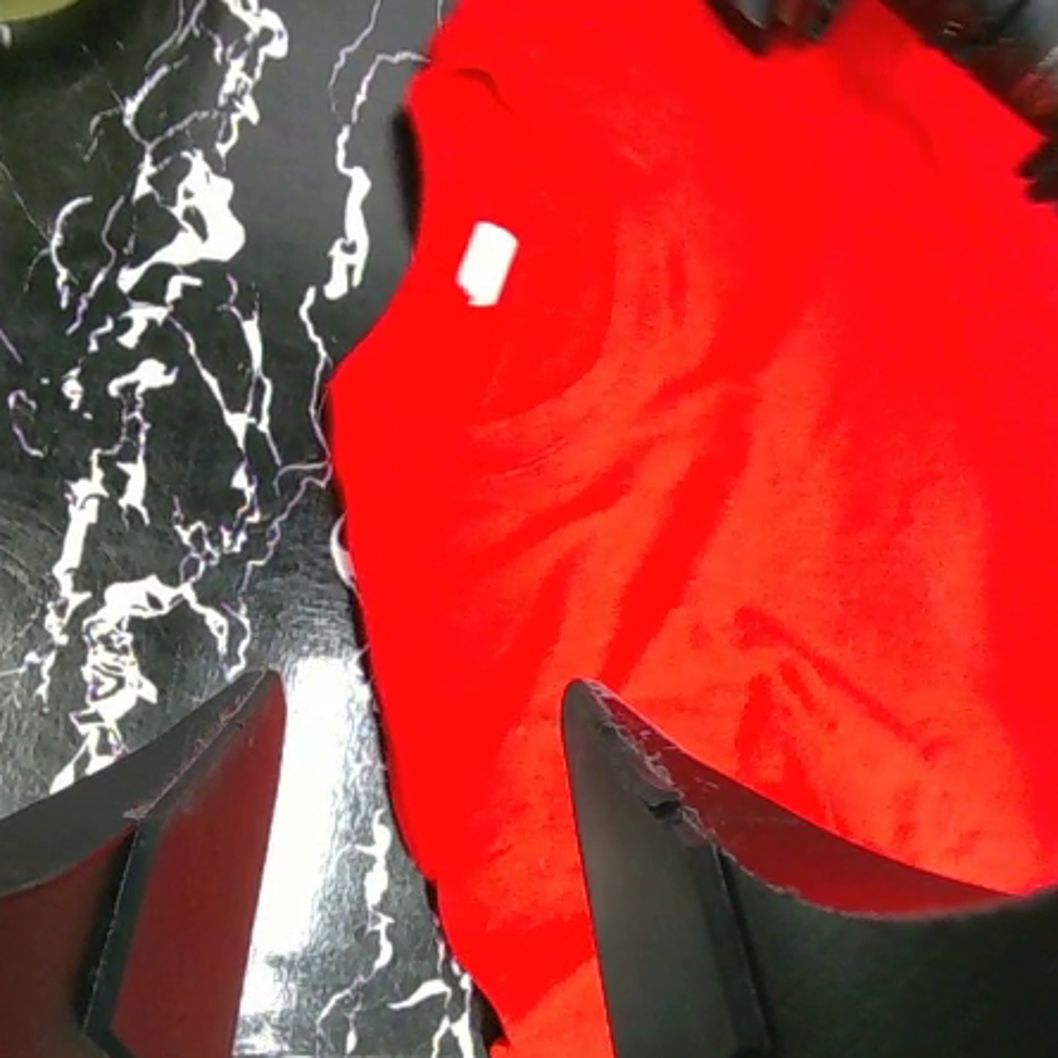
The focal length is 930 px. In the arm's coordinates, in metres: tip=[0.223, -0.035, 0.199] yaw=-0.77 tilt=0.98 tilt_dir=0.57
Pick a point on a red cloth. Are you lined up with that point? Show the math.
Red cloth: pixel (797, 452)
Going straight down, the gripper lands at: (248, 668)
Error right in the picture ≈ 0.236 m
Error up in the picture ≈ 0.096 m
Picture right, in the arm's axes = (cos(yaw), sin(yaw)) = (cos(-0.77), sin(-0.77)) = (0.718, -0.696)
Picture up, in the arm's axes = (-sin(yaw), cos(yaw)) = (0.696, 0.718)
Move = error right · picture right + error up · picture up = 0.236 · (0.718, -0.696) + 0.096 · (0.696, 0.718) = (0.236, -0.095) m
Target = tip + move = (0.223, -0.035) + (0.236, -0.095) = (0.459, -0.130) m
Length of the move = √(0.236² + (-0.095)²) = 0.254 m
Lined up (within 0.02 m)? 0.254 ≥ 0.02, so no
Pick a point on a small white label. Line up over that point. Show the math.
Small white label: pixel (490, 248)
Going straight down, the gripper lands at: (248, 668)
Error right in the picture ≈ 0.087 m
Error up in the picture ≈ 0.164 m
Picture right, in the arm's axes = (cos(yaw), sin(yaw)) = (cos(-0.77), sin(-0.77)) = (0.718, -0.696)
Picture up, in the arm's axes = (-sin(yaw), cos(yaw)) = (0.696, 0.718)
Move = error right · picture right + error up · picture up = 0.087 · (0.718, -0.696) + 0.164 · (0.696, 0.718) = (0.177, 0.057) m
Target = tip + move = (0.223, -0.035) + (0.177, 0.057) = (0.400, 0.022) m
Length of the move = √(0.177² + 0.057²) = 0.186 m
Lined up before the move (within 0.02 m)? 0.186 ≥ 0.02, so no
